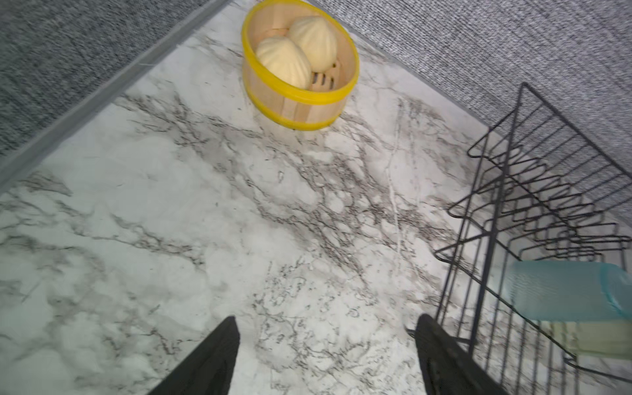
To center on the yellow steamer basket at pixel <299, 109>, the arm must translate left.
Going by the hand-eye camera, the hand must shift toward the yellow steamer basket at pixel <299, 109> up.
To be level with the yellow steamer basket at pixel <299, 109>, the gripper must still advance 0.251 m.
